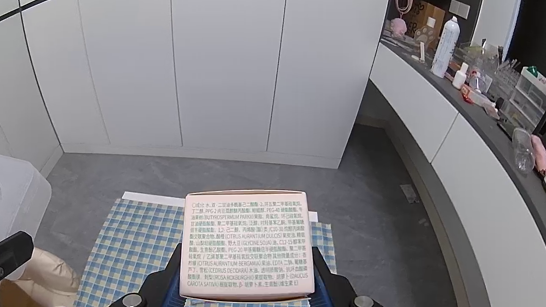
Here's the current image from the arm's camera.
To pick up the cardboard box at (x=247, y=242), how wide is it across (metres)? 0.048 metres
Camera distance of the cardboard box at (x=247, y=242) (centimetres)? 9.5 centimetres
